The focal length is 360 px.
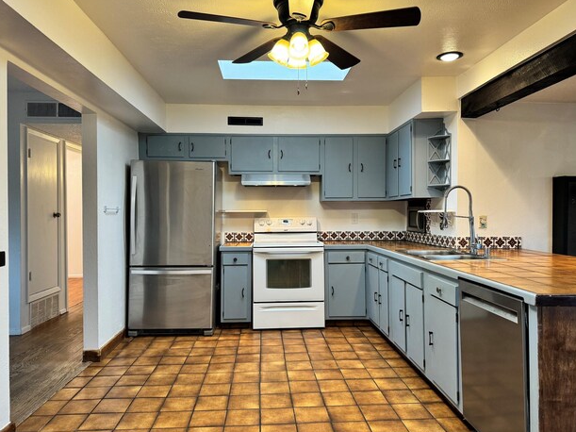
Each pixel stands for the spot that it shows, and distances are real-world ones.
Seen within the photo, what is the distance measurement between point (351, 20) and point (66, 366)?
3.14 metres

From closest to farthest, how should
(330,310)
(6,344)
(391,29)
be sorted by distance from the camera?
(6,344) < (391,29) < (330,310)

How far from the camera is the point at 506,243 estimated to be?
3.22m

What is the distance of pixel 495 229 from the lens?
321 cm

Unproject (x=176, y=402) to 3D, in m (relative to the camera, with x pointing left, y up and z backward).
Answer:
(0.71, -1.18, -2.28)

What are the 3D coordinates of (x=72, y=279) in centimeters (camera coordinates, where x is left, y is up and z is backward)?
(382, -113, -636)

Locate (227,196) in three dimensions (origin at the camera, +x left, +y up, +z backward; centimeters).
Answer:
(71, 23, -425)

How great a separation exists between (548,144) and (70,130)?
4.84 meters

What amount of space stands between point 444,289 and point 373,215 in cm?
222

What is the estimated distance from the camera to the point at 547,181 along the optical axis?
10.7ft

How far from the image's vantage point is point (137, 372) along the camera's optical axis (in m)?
2.72

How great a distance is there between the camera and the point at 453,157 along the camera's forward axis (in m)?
3.21

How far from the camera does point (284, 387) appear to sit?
2484 millimetres

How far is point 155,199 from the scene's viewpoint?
347 centimetres

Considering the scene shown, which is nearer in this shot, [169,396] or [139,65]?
[169,396]

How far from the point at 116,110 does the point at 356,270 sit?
8.96 ft

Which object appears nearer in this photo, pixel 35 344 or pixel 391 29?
pixel 391 29

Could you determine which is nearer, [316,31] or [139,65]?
[316,31]

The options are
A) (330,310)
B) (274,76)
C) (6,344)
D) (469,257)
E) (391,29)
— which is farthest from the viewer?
(330,310)

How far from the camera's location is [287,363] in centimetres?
288

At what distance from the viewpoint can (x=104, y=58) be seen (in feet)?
7.71

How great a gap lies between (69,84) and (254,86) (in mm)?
1549

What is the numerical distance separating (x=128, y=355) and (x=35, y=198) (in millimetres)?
2041
